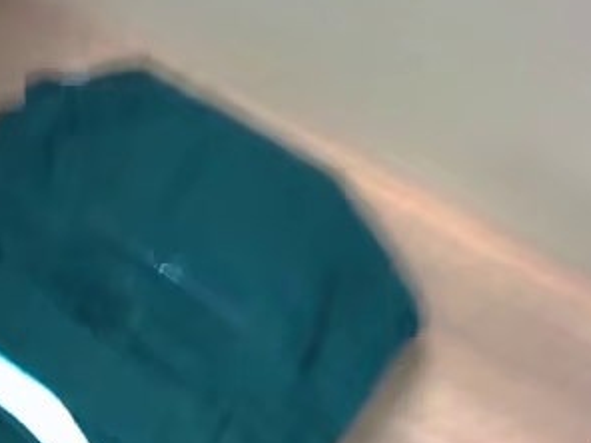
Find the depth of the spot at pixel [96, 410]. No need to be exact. 32 centimetres
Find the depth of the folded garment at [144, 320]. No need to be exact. 36 centimetres
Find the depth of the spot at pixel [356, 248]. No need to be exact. 42 centimetres
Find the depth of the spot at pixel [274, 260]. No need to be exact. 40 centimetres
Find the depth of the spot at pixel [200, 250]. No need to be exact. 39 centimetres
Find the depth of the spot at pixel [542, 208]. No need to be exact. 49 centimetres
